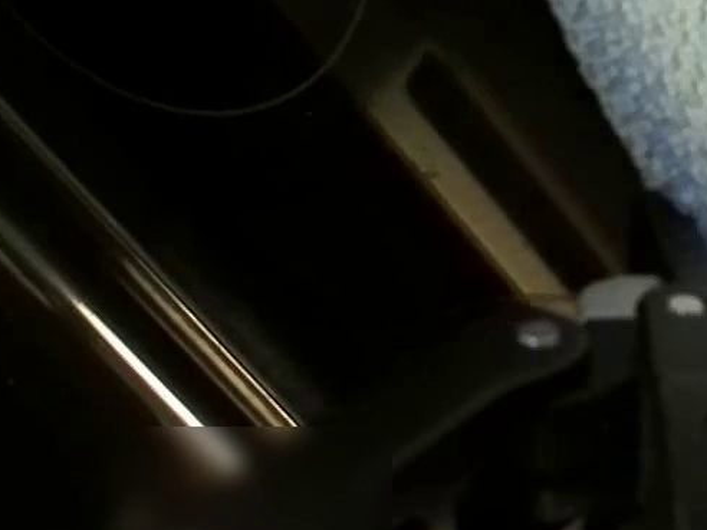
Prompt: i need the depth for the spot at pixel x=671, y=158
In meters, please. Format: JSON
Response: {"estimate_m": 0.166}

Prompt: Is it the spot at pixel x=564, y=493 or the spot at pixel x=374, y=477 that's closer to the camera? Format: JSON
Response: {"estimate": "spot at pixel x=374, y=477"}

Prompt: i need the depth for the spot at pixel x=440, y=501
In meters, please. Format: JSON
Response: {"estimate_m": 0.107}

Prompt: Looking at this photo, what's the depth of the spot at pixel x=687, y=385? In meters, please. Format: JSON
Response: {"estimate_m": 0.102}

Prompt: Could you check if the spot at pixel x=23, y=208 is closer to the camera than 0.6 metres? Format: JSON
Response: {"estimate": true}

